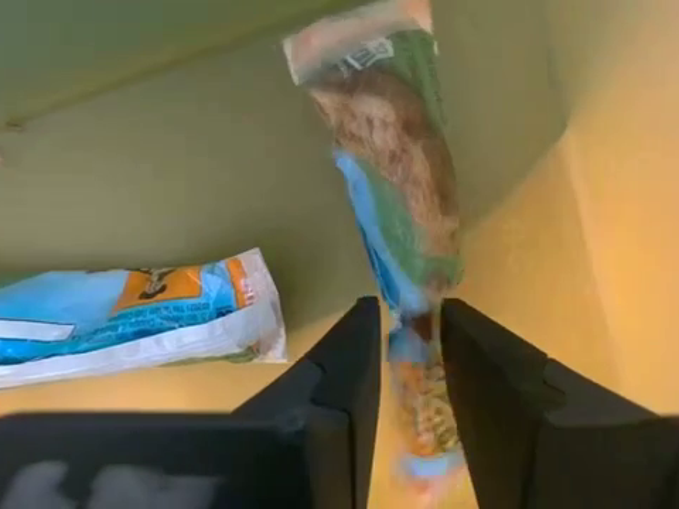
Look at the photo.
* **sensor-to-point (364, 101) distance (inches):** 4
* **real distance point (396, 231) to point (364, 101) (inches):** 1
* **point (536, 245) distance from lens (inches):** 5
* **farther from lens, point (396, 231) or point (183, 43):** point (183, 43)
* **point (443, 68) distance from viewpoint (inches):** 5
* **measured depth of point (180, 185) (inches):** 6
